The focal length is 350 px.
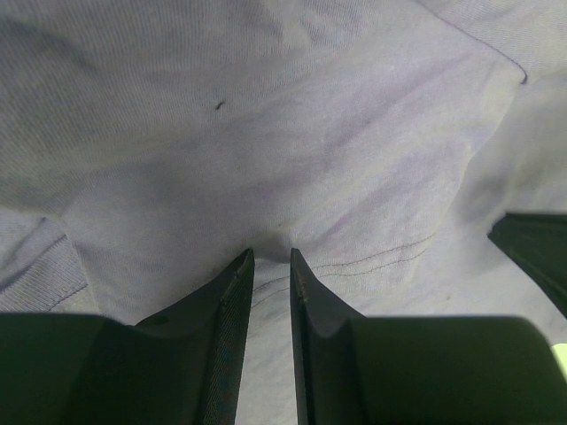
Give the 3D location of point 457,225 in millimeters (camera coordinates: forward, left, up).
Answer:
(194, -98, -5)

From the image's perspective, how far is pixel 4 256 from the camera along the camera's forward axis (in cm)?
11.1

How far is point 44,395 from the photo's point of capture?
3.0cm

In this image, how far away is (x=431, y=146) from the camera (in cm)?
15.6

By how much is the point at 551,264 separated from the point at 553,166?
0.092 m

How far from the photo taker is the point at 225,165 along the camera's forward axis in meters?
0.126

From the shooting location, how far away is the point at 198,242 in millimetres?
132

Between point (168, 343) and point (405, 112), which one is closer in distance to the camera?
point (168, 343)

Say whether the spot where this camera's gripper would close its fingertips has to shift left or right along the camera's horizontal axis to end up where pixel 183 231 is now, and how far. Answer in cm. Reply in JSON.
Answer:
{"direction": "left", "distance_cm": 3.1}

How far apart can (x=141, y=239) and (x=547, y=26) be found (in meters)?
0.194

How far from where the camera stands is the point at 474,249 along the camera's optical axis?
0.684ft

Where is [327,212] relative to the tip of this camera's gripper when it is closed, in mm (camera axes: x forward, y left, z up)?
(0, -25, 18)

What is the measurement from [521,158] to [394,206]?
9.1 centimetres

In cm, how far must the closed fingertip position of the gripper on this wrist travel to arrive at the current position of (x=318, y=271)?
2.8

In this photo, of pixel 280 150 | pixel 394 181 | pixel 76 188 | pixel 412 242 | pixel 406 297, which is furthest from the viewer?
pixel 406 297

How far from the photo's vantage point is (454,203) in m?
0.185

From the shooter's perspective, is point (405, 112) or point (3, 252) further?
point (405, 112)

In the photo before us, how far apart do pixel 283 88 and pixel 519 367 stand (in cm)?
10.4

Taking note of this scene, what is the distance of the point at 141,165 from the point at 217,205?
3.0 cm

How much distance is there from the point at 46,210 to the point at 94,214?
0.013 metres

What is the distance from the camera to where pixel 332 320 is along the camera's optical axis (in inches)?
2.98

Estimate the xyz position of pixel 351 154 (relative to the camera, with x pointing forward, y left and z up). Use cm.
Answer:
(14.1, -2.8, 2.5)

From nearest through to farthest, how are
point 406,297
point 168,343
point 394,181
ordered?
point 168,343
point 394,181
point 406,297

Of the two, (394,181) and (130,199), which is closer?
(130,199)

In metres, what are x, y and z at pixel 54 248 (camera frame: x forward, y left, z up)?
(0.115, 0.076, -0.011)

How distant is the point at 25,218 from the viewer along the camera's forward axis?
0.353 feet

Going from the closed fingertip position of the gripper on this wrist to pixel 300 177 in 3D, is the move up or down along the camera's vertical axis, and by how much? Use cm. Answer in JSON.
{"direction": "up", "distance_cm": 3.2}
